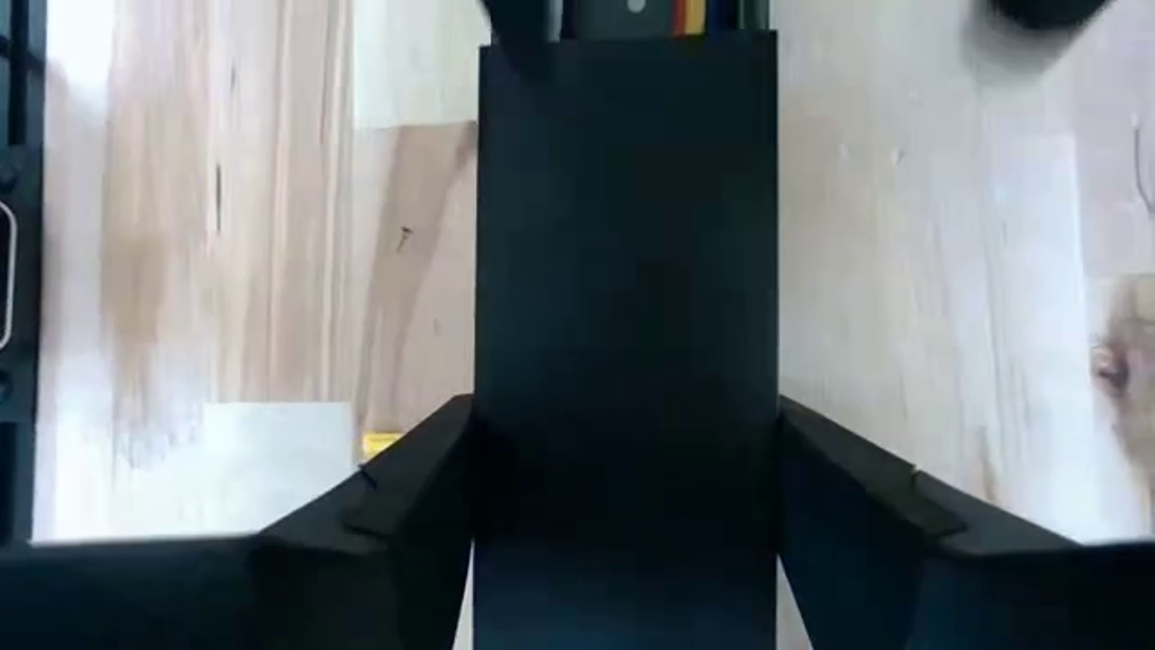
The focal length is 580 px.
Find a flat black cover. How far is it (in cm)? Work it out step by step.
Pixel: (628, 325)
Edges: (475, 324), (776, 324)
Size in the image = 776 - 475 = 301 px
Real size: about 4.7 cm
Distance = focal length * real size / size in the image = 580 * 4.7 / 301 = 9.1 cm
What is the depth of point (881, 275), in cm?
13.5
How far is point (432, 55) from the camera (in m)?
0.16
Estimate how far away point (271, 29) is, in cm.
16.7
